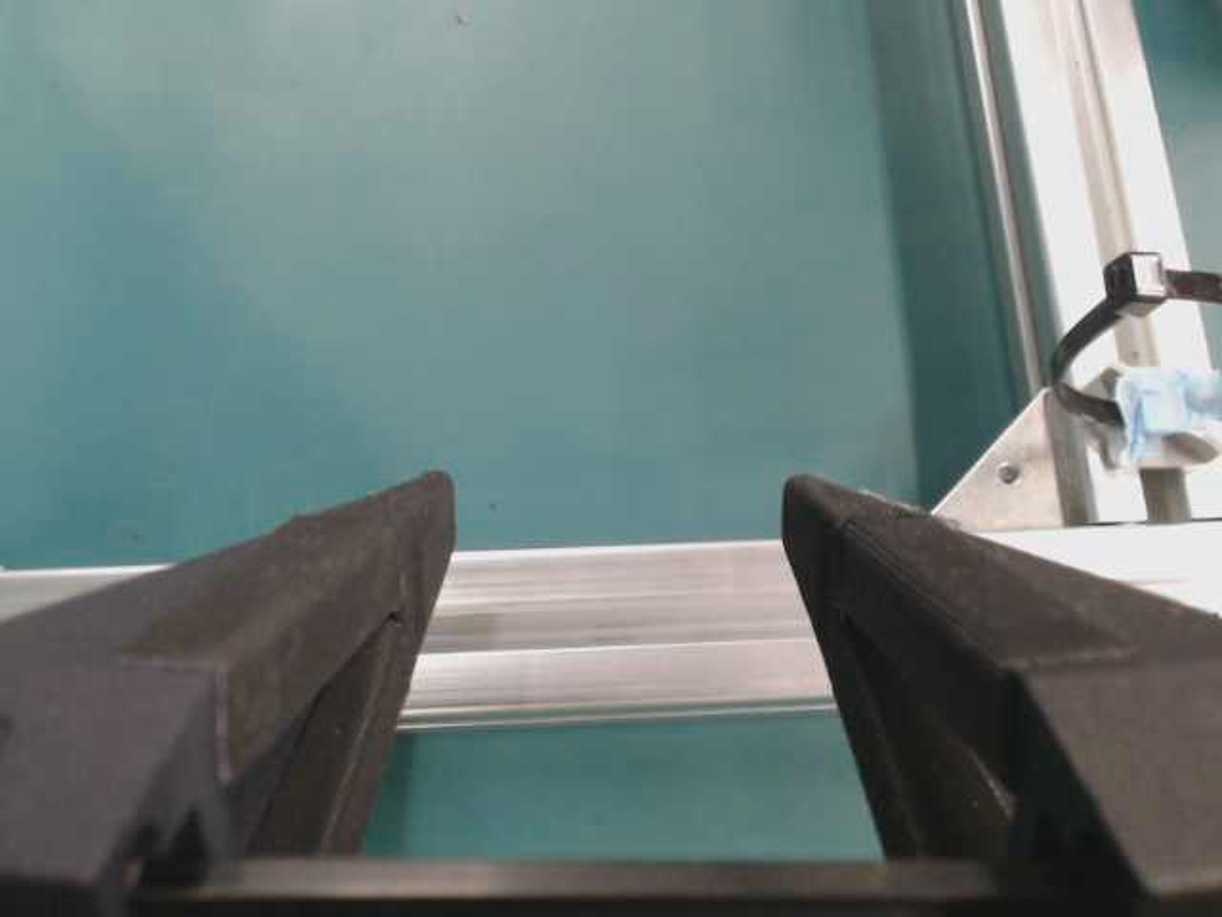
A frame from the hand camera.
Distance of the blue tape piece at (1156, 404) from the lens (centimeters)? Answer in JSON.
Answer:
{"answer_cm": 22.9}
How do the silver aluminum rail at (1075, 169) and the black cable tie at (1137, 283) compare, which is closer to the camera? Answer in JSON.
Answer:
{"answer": "black cable tie"}
